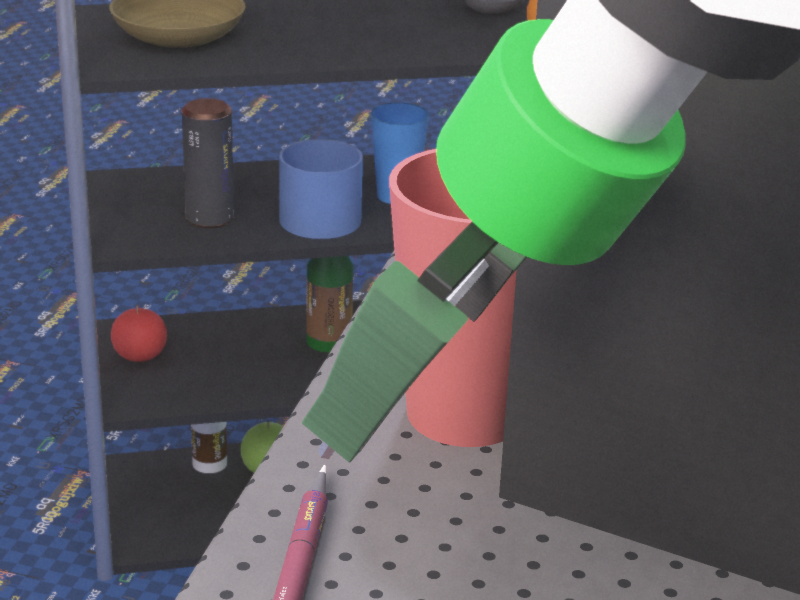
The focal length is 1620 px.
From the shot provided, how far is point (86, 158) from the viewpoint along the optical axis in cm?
290.5

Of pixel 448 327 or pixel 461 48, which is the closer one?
pixel 448 327

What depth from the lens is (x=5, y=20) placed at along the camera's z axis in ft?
11.523

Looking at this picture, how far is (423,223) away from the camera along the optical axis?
0.644 m

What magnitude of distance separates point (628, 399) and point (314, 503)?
0.429 ft

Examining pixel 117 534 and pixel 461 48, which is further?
pixel 117 534

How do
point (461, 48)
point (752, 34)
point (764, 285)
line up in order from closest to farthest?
1. point (752, 34)
2. point (764, 285)
3. point (461, 48)

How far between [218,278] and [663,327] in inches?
77.67

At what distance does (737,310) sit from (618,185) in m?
0.152

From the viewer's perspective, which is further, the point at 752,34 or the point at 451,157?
the point at 451,157

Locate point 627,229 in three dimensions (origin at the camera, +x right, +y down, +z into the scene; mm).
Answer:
(82, -25, 586)

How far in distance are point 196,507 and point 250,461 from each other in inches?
3.50

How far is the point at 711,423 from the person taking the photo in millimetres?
605

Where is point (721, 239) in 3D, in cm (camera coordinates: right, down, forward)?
(11.3, -2.1, 57.0)

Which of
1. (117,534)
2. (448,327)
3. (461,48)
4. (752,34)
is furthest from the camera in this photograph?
(117,534)

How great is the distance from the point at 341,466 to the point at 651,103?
0.292 m

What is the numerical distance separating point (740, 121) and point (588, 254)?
110 millimetres

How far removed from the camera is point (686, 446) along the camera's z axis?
2.016 ft

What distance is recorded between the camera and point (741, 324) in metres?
0.581

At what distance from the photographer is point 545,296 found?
0.615m

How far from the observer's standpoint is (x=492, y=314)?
659mm

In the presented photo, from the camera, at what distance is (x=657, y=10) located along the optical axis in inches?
15.55

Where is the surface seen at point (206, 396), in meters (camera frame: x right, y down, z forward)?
(-0.220, 0.110, 1.845)
